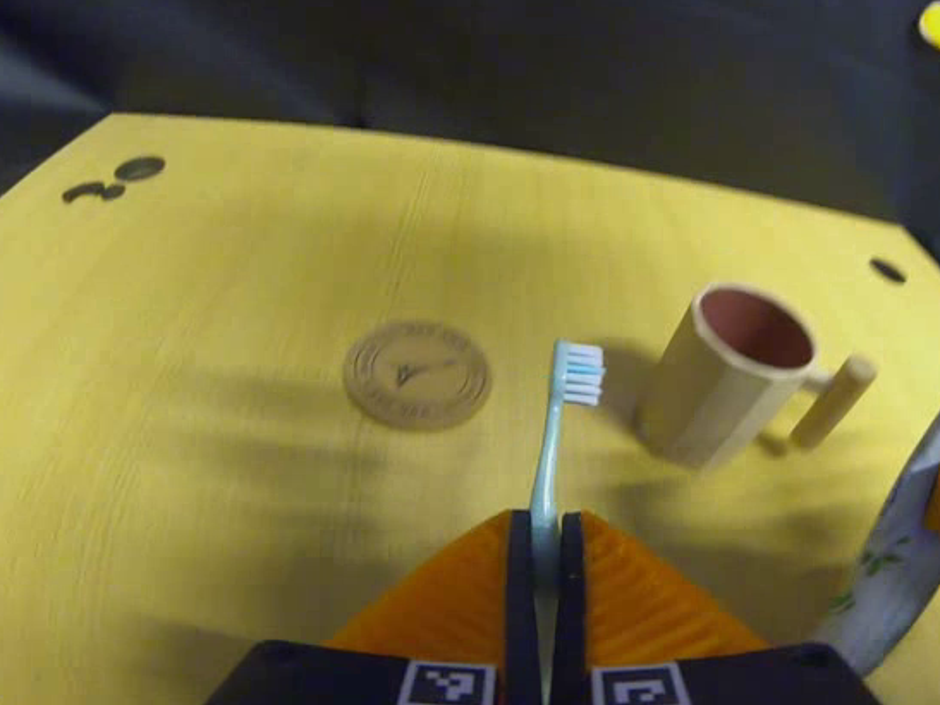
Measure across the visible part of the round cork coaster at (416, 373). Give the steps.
True size ≈ 9.5 cm
Opposite edges: (342, 375), (490, 375)
Size in the image = 490 - 342 = 148 px
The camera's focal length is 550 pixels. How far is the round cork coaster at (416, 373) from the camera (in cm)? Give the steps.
Distance = focal length × true size / size in the image = 550 × 9.5 / 148 = 35.3 cm
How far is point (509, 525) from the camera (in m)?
0.126
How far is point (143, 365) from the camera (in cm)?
27.6
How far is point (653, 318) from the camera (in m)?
0.442
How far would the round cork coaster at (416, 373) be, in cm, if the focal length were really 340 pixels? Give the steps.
Distance = focal length × true size / size in the image = 340 × 9.5 / 148 = 21.8 cm
